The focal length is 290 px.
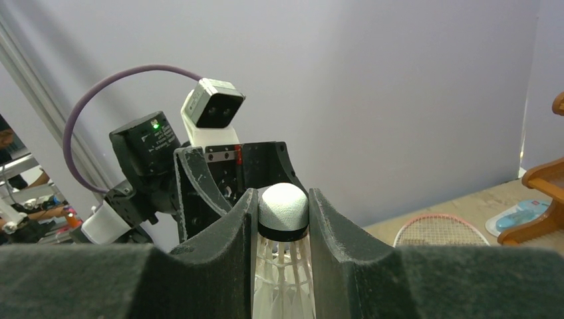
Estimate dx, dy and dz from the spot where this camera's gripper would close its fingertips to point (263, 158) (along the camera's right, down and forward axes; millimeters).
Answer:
(-24, -21, 167)

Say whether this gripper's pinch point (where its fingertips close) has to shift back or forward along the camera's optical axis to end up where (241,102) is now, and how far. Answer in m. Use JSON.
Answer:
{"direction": "forward", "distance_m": 0.135}

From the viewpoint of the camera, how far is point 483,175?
0.790m

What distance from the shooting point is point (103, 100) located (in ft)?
1.986

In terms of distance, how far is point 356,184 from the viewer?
2.481 feet

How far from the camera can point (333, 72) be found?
2.052 ft

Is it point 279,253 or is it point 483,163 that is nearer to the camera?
point 279,253

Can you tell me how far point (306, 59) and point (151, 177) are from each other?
0.419m

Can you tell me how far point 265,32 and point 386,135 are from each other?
0.368 m

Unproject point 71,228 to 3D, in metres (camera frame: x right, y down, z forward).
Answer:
(-0.964, 0.289, 1.275)

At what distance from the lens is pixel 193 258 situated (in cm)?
6.8

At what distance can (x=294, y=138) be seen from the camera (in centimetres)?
68.3

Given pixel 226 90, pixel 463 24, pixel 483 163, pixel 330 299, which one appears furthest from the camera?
pixel 483 163

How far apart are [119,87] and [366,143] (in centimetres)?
56.6

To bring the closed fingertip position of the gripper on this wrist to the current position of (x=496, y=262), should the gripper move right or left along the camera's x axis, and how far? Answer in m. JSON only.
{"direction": "right", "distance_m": 0.026}

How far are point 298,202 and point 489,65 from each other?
74.2 cm

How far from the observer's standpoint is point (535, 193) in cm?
70.1

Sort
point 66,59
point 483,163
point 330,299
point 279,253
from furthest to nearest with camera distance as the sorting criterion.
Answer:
point 483,163 > point 66,59 > point 279,253 > point 330,299

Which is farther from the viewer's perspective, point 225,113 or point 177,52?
point 177,52

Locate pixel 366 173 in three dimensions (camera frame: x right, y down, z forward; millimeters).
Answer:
(203, 25, 746)

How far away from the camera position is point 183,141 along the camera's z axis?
66.1 centimetres

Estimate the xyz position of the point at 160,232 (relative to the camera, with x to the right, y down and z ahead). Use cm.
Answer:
(-33.1, 17.9, 75.1)

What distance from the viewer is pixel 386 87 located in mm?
654

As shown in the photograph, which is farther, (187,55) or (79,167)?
(79,167)

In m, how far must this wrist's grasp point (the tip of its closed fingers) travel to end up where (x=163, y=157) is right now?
0.202

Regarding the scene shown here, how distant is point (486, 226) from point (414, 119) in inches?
11.49

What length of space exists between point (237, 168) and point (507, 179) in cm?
84.7
